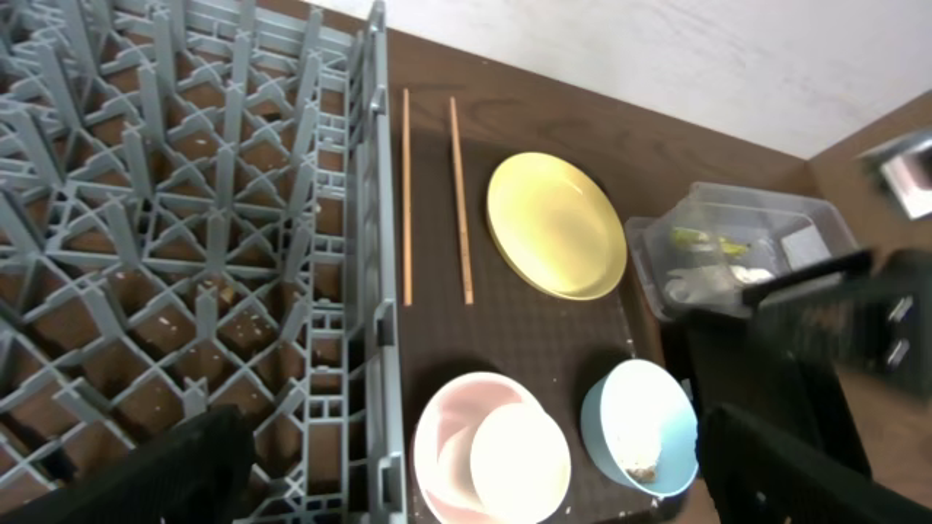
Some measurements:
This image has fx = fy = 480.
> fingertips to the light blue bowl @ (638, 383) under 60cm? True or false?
true
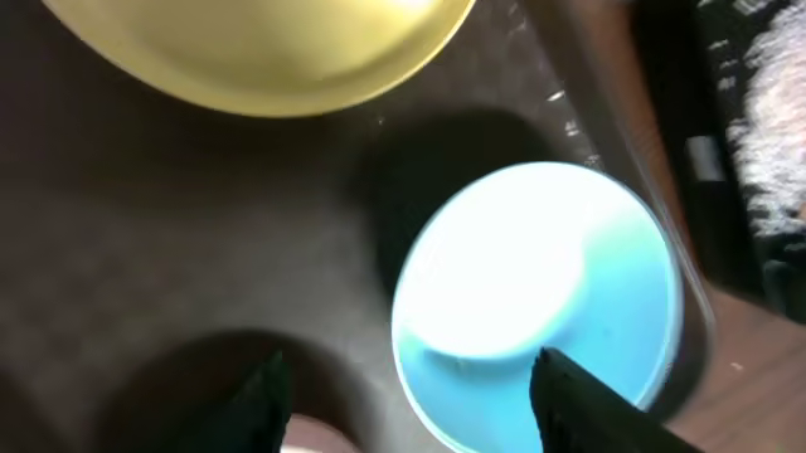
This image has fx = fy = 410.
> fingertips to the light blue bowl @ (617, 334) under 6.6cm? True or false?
false
